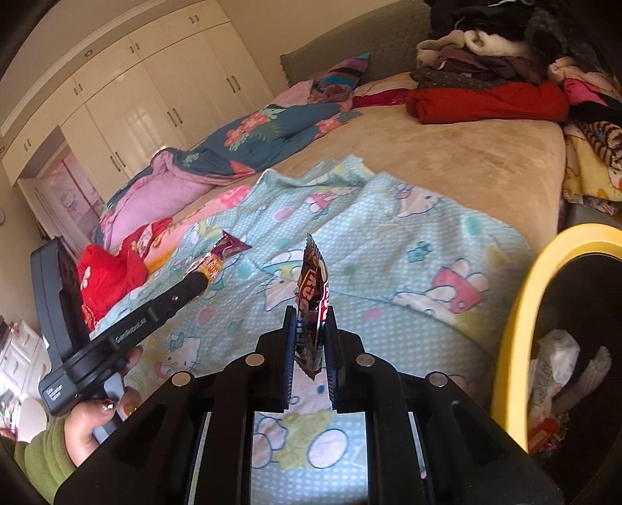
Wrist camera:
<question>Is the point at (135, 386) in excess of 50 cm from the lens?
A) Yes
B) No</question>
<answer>B</answer>
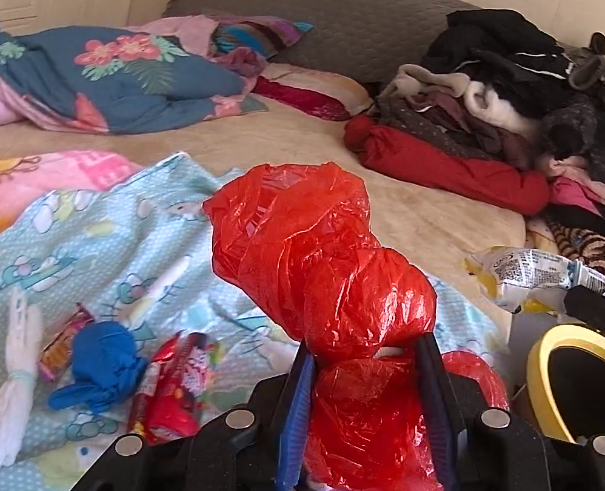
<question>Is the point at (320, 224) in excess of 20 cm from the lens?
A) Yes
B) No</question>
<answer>B</answer>
